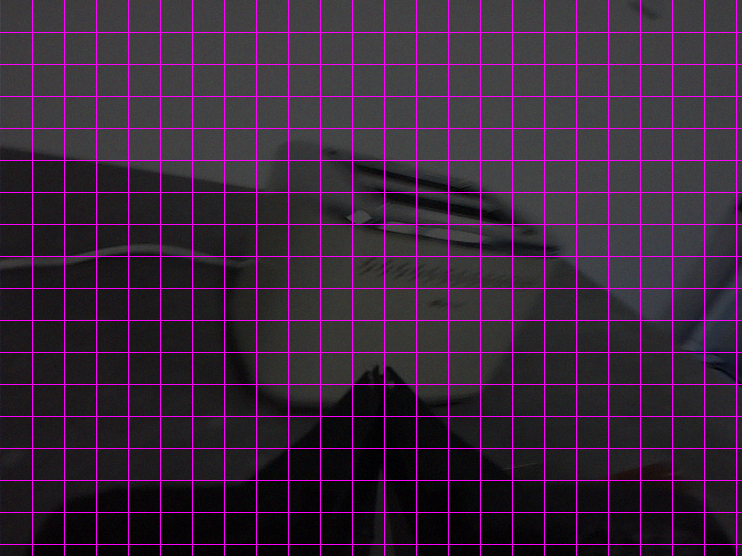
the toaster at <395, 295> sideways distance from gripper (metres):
0.011 to the right
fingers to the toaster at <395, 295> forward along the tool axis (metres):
0.235
